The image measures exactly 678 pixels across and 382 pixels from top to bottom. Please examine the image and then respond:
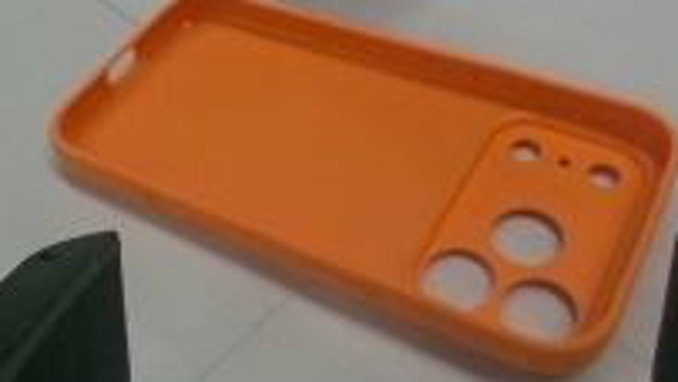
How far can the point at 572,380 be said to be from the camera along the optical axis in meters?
0.155

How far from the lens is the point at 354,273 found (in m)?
0.160

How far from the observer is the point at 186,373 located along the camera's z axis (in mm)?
162

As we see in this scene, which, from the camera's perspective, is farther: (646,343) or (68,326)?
(646,343)

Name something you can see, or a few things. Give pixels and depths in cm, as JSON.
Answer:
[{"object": "phone case", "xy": [337, 155], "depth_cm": 19.8}]

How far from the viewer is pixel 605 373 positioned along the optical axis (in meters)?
0.155

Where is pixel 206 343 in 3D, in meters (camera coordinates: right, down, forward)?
(-0.031, 0.035, 0.167)

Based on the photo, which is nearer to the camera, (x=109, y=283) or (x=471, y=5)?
(x=109, y=283)

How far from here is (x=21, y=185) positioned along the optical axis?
20.2 cm

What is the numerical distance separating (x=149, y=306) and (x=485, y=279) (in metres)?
0.080

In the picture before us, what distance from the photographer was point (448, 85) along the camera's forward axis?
207 millimetres

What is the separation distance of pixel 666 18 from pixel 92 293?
20.0cm

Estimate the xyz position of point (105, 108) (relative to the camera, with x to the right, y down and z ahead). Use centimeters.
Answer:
(-6.8, -2.4, 21.5)

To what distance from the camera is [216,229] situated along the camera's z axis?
0.590ft

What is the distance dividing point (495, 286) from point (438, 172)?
1.46 inches

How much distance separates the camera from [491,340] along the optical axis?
5.92 inches

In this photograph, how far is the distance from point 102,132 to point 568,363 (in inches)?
5.56

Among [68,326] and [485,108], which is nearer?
[68,326]
